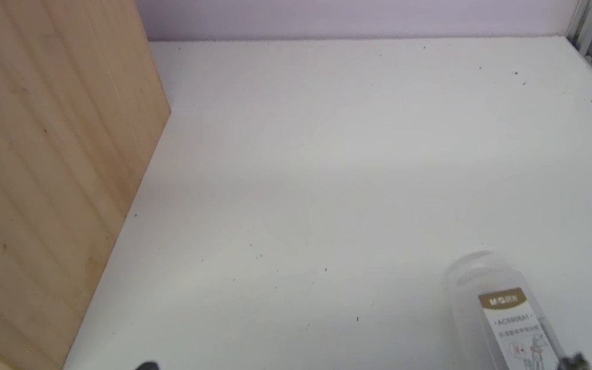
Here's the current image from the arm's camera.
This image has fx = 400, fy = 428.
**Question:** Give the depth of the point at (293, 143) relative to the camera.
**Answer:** roughly 295 mm

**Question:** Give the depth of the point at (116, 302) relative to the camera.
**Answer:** roughly 229 mm

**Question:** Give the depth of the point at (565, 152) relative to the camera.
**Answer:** roughly 266 mm

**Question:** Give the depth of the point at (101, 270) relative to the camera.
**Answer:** roughly 241 mm

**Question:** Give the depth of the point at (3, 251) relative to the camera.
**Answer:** roughly 180 mm

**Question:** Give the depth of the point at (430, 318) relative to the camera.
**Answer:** roughly 201 mm

